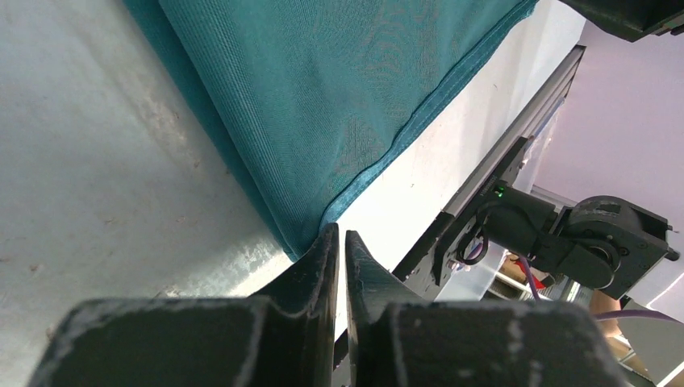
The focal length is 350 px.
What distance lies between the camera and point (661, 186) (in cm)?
54.8

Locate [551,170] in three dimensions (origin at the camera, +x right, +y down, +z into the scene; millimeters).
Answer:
(397, -46, 658)

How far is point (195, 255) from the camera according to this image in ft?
0.36

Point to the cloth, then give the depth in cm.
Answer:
(340,81), 12.3 cm

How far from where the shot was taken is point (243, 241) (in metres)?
0.12

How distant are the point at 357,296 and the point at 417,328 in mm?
47

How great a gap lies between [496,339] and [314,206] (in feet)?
0.36

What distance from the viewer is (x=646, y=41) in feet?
1.50

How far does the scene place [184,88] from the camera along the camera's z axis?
0.08 meters

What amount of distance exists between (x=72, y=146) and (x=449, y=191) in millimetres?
259

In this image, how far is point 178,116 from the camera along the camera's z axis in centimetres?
8.6

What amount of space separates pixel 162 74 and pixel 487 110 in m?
0.26

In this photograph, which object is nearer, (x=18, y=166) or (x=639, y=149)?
(x=18, y=166)

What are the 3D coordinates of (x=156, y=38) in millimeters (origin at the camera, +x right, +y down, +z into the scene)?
(-41, -34, 74)

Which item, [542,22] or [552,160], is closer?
[542,22]

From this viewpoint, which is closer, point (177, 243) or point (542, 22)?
point (177, 243)

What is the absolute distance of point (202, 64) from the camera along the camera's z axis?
0.08 m

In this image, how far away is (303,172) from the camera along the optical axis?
4.86 inches
